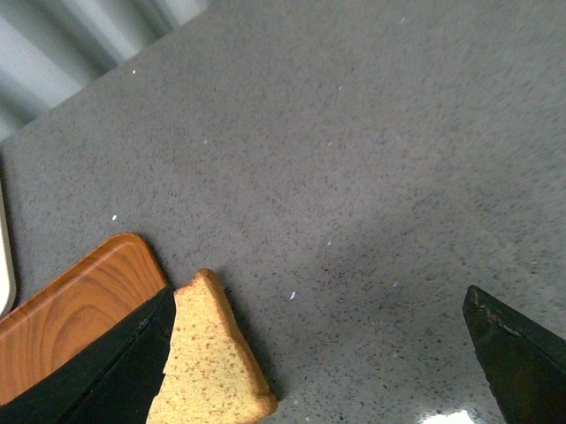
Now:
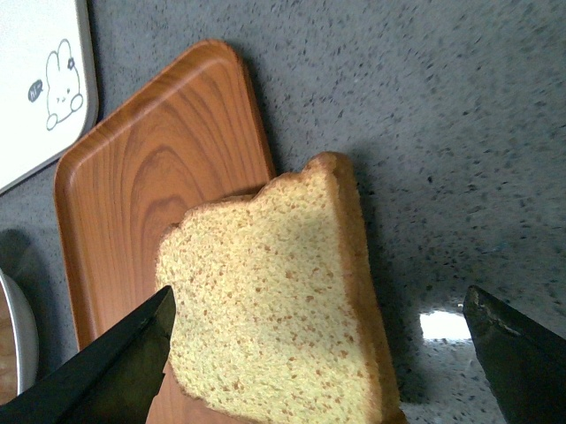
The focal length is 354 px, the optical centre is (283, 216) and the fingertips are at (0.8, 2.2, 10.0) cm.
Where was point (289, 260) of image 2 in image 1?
[192, 329]
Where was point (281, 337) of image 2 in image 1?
[195, 378]
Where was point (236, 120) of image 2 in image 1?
[143, 275]
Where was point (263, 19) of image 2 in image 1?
[152, 219]
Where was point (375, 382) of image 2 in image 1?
[250, 371]
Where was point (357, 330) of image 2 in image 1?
[235, 348]
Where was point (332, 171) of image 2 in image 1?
[206, 276]
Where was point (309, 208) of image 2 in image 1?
[198, 297]
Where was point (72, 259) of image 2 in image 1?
out of view
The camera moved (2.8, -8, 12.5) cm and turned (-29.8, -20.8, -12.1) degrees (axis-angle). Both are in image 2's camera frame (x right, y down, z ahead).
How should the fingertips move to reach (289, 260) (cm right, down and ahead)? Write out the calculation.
Match in image 1: (192, 329)
Lens distortion: small
Corrected for the turn = (192, 329) rotated by (29.8, 20.8, 12.1) degrees = (324, 132)
Disparity in y = 132 - 260 = -128 px
Pixels from centre = 132 - 216 = -84 px
Depth = (focal length × move down - pixels from centre × move ahead) / disparity = (354 × (-8) - (-84) × 12.5) / (-128) = (-2832 - (-1050)) / (-128) = -1782 / (-128) = 13.9 cm
Right of the camera = (x - centre x) × depth / focal length = (289 - 283) × 13.9 / 354 = 0.2 cm
Down from the camera = (y - centre y) × depth / focal length = (260 - 216) × 13.9 / 354 = 1.7 cm
Offset = (right, down, depth) - fingertips = (0.2, 1.7, 13.9) - (0.8, 2.2, 10.0) = (-0.6, -0.5, 3.9) cm
Between the fingers? no
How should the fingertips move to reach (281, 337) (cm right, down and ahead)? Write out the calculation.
Match in image 1: (195, 378)
Lens distortion: small
Corrected for the turn = (195, 378) rotated by (29.8, 20.8, 12.1) degrees = (319, 175)
Disparity in y = 175 - 337 = -162 px
Pixels from centre = 175 - 216 = -41 px
Depth = (focal length × move down - pixels from centre × move ahead) / disparity = (354 × (-8) - (-41) × 12.5) / (-162) = (-2832 - (-512.5)) / (-162) = -2319.5 / (-162) = 14.3 cm
Right of the camera = (x - centre x) × depth / focal length = (281 - 283) × 14.3 / 354 = -0.1 cm
Down from the camera = (y - centre y) × depth / focal length = (337 - 216) × 14.3 / 354 = 4.9 cm
Offset = (right, down, depth) - fingertips = (-0.1, 4.9, 14.3) - (0.8, 2.2, 10.0) = (-0.9, 2.7, 4.3) cm
Between the fingers? no
